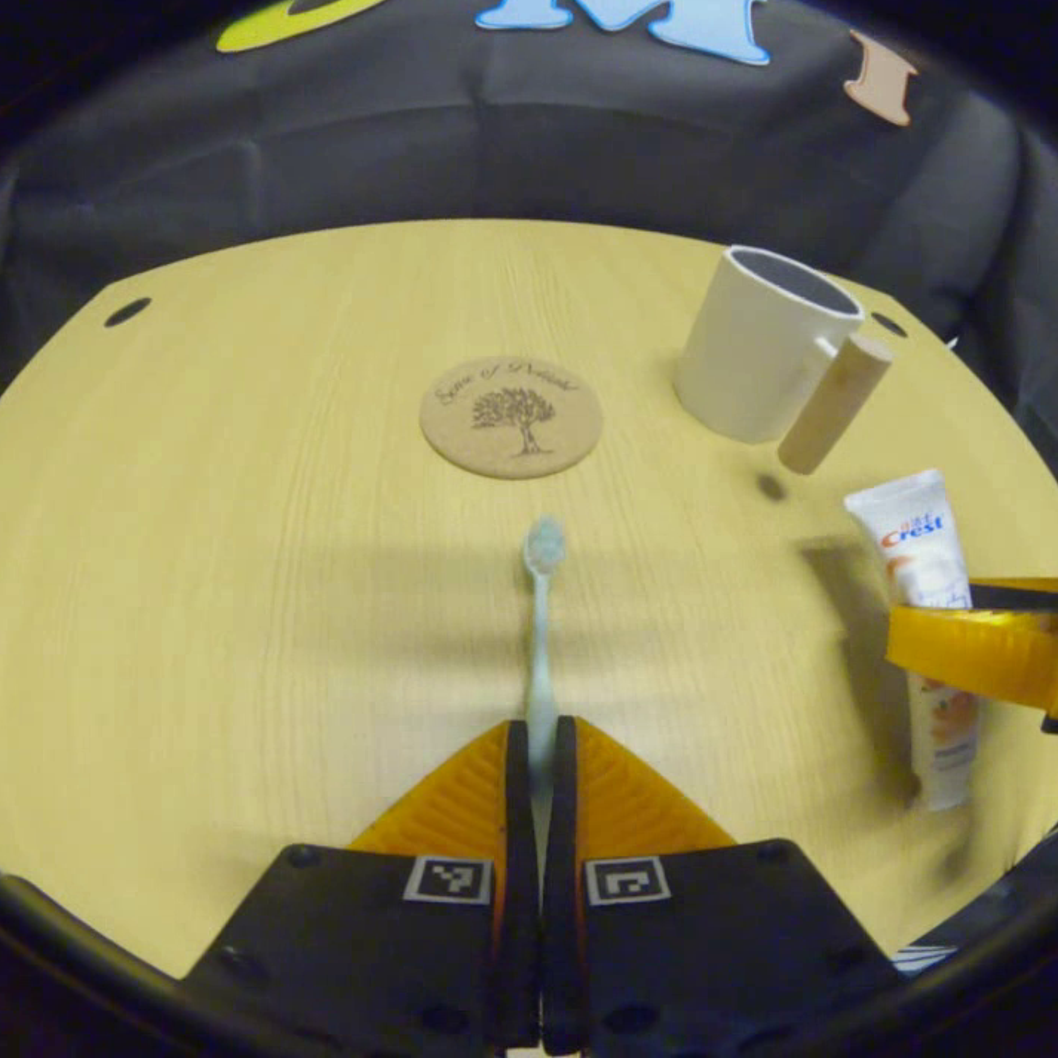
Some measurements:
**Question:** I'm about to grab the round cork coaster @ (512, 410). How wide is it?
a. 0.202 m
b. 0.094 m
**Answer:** b

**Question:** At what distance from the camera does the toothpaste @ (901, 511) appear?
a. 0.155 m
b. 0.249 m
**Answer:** a

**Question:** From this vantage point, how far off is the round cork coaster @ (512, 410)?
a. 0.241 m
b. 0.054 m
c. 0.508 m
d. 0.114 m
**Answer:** a

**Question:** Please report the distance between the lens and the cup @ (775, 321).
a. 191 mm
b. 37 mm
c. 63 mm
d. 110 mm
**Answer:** a

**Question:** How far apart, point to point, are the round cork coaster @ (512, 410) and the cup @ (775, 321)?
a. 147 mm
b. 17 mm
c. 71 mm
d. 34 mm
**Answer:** a

